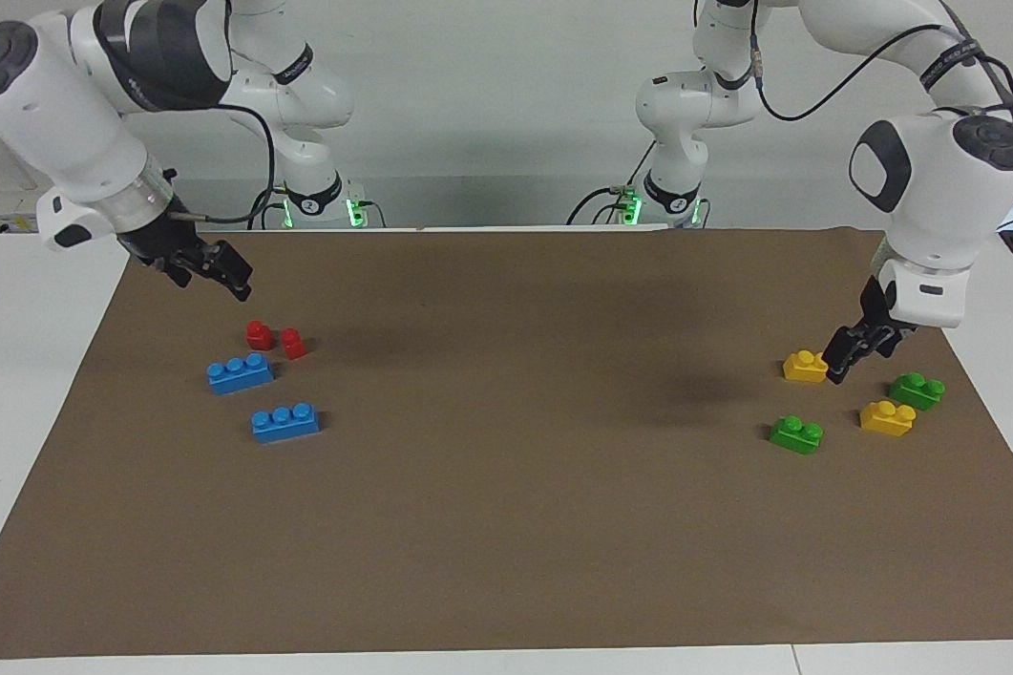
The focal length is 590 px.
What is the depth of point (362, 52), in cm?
155.3
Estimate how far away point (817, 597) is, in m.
0.829
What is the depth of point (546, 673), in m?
0.767
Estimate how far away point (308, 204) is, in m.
1.282
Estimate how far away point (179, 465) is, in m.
0.929
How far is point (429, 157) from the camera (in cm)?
183.4
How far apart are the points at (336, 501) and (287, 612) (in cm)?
16.3
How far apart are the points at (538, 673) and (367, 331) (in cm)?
63.1
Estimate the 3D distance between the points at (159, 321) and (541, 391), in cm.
71.9
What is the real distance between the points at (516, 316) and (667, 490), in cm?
41.5
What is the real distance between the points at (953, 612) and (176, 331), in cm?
132.4
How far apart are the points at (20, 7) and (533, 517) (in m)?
1.708
